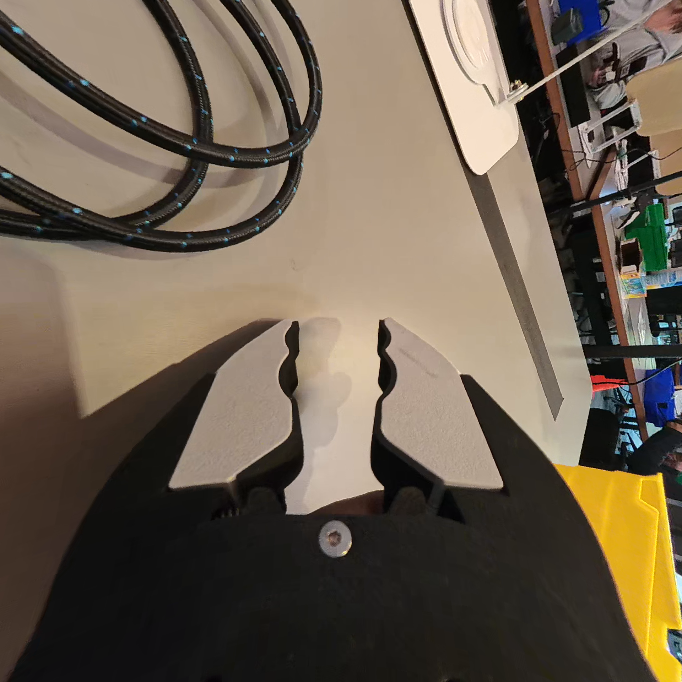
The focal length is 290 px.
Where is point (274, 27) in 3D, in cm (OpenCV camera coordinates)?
(-3.5, -16.6, 15.2)

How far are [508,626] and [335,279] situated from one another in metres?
0.15

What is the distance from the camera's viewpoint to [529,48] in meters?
1.09

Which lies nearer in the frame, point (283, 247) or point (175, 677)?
point (175, 677)

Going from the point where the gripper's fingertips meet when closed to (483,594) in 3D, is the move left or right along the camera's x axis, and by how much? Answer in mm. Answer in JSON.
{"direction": "right", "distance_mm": 23}

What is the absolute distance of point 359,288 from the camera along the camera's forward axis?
0.18 m

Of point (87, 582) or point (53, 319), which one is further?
point (53, 319)

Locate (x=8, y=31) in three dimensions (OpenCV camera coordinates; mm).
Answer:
(-82, -77, 71)

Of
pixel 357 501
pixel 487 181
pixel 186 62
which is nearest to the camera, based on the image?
pixel 186 62

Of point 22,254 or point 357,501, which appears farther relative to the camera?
point 357,501

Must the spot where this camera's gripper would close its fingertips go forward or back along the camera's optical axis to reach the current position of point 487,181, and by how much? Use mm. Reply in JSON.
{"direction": "forward", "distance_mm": 156}

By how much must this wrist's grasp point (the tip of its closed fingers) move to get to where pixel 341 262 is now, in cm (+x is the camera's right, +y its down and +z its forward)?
(0.1, -3.9, 2.9)

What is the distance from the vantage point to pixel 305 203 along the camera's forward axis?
0.16 meters

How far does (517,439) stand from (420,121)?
0.838 ft

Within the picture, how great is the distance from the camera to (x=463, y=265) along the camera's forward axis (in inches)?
10.31

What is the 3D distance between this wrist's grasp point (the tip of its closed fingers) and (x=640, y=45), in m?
1.94

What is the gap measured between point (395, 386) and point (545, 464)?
0.04 metres

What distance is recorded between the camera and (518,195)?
350mm

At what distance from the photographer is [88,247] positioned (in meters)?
0.10

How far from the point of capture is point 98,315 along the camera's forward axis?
0.10m

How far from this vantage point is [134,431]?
0.11 metres

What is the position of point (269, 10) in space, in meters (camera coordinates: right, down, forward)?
(-0.038, -0.173, 0.150)

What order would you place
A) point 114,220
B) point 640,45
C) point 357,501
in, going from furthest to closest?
point 640,45
point 357,501
point 114,220

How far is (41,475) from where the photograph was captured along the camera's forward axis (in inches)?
3.61

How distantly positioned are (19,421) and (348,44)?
10.20 inches

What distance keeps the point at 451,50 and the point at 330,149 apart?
199 mm

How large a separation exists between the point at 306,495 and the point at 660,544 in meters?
0.32
